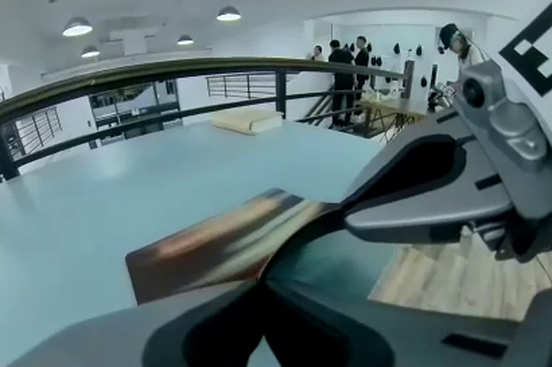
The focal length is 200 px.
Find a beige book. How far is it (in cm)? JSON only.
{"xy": [251, 121], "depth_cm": 58.9}
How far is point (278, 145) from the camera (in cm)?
50.0
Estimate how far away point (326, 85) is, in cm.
366.7
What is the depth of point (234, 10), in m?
3.526
